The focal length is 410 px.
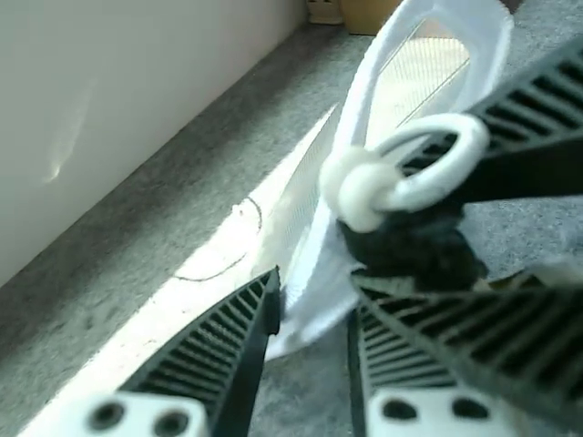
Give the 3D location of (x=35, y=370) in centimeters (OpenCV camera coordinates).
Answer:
(-20.1, 12.1, 32.3)

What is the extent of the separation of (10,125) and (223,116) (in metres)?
0.214

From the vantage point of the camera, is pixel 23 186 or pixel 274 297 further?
pixel 23 186

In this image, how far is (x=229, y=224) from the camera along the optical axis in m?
0.361

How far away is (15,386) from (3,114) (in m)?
0.230

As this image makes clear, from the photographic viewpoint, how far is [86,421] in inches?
2.83

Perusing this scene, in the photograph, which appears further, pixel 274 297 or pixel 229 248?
pixel 229 248

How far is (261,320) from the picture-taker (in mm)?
114

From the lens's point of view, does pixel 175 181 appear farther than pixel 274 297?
Yes

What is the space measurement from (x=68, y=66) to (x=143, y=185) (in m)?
0.132

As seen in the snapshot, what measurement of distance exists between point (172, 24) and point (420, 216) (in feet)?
1.480

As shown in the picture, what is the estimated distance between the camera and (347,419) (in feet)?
0.739

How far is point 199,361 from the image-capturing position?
0.093 meters

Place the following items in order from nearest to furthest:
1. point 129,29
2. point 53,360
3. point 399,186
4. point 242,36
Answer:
1. point 399,186
2. point 53,360
3. point 129,29
4. point 242,36

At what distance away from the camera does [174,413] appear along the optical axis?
75 millimetres

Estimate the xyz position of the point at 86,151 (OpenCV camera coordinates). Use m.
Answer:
(-0.213, -0.067, 0.429)

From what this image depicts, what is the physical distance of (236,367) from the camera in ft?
0.301

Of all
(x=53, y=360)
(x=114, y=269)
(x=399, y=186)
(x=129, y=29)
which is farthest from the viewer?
(x=129, y=29)

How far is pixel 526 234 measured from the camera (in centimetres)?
26.3

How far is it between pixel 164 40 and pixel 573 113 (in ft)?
1.507

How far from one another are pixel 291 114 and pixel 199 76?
0.136 metres

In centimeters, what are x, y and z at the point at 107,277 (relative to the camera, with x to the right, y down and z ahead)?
(-16.4, 5.5, 36.8)

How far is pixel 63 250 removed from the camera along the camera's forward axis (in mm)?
415
